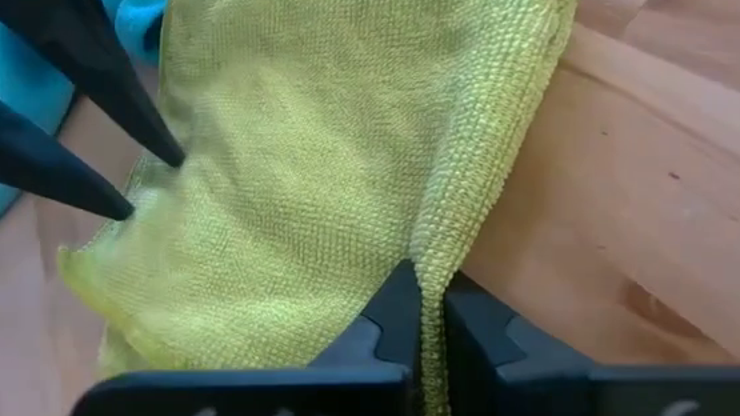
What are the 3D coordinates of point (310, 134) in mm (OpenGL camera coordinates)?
(-18, 22, -130)

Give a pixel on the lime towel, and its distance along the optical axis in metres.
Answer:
[327, 138], 0.127 metres

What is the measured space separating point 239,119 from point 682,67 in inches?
4.76

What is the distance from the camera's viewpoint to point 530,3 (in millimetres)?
97

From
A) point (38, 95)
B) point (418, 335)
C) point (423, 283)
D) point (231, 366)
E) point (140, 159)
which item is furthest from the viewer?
point (38, 95)

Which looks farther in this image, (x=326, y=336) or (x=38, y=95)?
(x=38, y=95)

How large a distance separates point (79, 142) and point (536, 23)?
0.617ft

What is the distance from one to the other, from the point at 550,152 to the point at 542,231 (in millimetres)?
18

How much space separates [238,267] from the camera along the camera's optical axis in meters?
0.13

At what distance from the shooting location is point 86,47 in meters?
0.13

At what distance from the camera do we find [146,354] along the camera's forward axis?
0.13m

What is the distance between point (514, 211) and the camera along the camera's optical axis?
9.3 centimetres

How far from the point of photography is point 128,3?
0.19m

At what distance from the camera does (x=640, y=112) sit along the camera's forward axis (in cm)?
8.6

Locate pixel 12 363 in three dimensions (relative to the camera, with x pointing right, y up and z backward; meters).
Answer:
(-0.134, -0.058, -0.166)

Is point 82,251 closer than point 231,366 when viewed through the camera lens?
No

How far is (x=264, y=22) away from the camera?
144 millimetres

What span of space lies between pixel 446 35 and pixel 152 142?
0.10m
